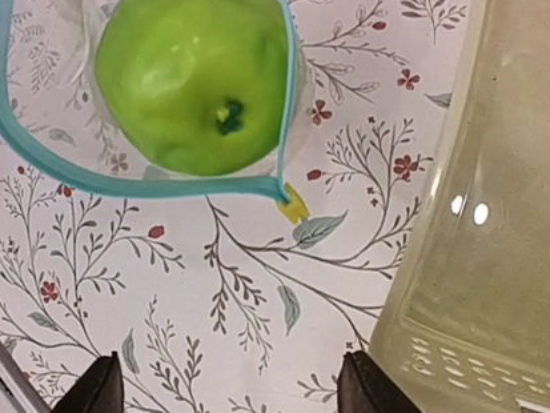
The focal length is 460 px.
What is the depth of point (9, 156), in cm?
33.6
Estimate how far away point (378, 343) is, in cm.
13.6
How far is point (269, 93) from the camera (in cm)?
13.8
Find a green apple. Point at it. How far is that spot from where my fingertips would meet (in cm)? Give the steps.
Where the fingertips would meet: pixel (230, 375), depth ~ 9.3 cm
Green apple: pixel (191, 57), depth ~ 13.1 cm
Ahead = object depth - fingertip depth = 13.1 - 9.3 = 3.8 cm
Right of the fingertips ~ -1.1 cm
Down from the fingertips ~ -7.7 cm
Straight-line distance = sqrt(ahead**2 + right**2 + down**2) = sqrt(3.8**2 + (-1.1)**2 + (-7.7)**2) = 8.7 cm
